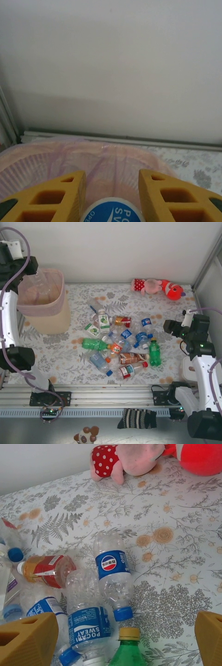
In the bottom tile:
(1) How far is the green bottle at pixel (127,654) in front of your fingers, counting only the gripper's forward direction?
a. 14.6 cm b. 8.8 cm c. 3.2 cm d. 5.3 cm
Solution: b
